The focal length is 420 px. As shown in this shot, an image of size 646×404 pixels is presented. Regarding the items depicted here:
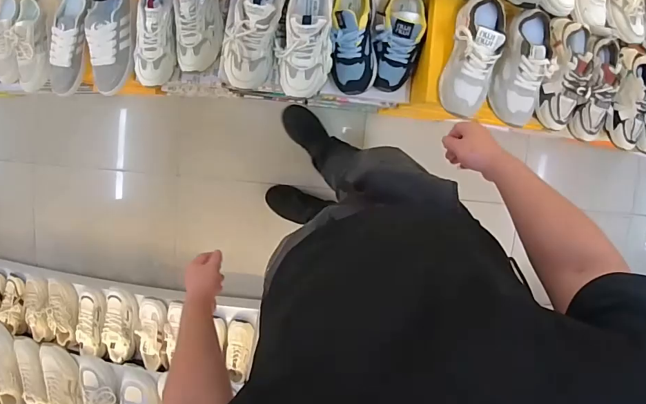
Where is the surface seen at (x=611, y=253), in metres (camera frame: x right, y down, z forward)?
(0.281, 0.053, 0.343)

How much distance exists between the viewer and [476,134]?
22.76 inches

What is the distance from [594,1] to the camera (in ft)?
2.380

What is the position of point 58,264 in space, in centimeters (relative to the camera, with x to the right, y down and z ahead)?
(-125.3, 28.7, 169.1)

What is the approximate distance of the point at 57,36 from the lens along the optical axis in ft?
2.556

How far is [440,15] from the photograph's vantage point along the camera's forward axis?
79.5cm

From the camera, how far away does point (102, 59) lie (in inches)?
31.65

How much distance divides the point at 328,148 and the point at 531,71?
644mm

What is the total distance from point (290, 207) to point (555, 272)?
1.094 meters

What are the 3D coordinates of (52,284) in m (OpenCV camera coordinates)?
(-1.007, 0.299, 1.302)

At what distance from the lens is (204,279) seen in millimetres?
599

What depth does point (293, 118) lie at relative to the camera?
4.363ft

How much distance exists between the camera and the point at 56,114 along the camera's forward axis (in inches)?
74.40

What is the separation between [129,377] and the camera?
0.851 m
